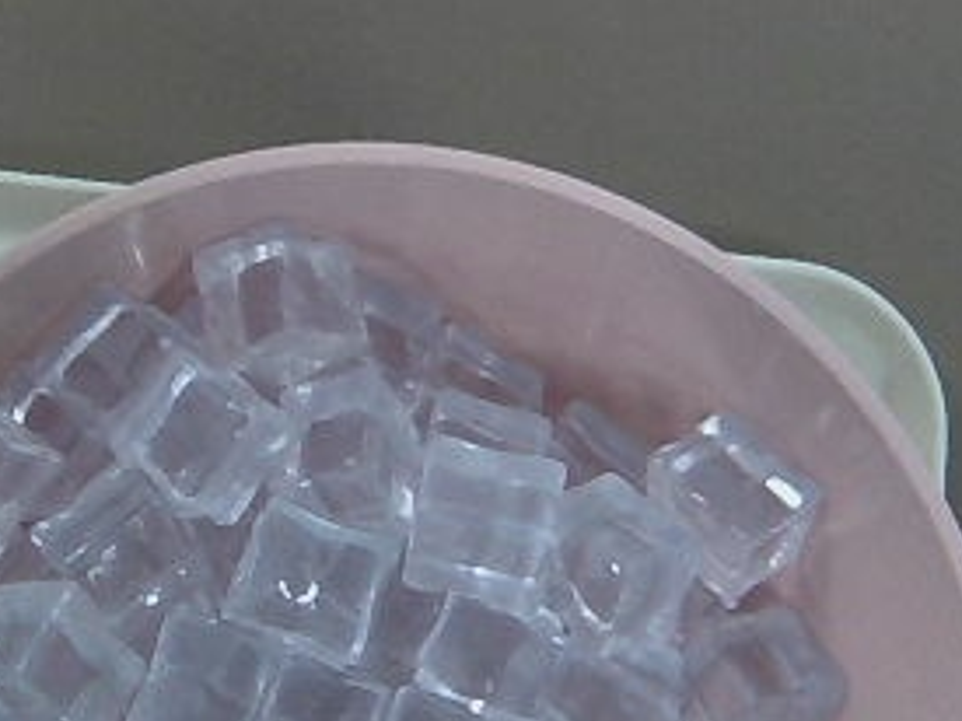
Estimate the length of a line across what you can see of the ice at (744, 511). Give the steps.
Real size: about 2.7 cm
Edges: (690, 438), (784, 564)
Size in the image = sqrt((784 - 690)^2 + (564 - 438)^2) = 157 px
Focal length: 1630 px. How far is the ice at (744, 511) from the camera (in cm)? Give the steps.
Depth = focal length * real size / size in the image = 1630 * 2.7 / 157 = 28.0 cm
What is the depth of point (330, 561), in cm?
27.5
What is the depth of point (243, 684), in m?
0.273
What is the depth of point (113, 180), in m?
0.352
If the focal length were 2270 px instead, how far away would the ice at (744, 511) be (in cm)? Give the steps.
Depth = focal length * real size / size in the image = 2270 * 2.7 / 157 = 39.0 cm
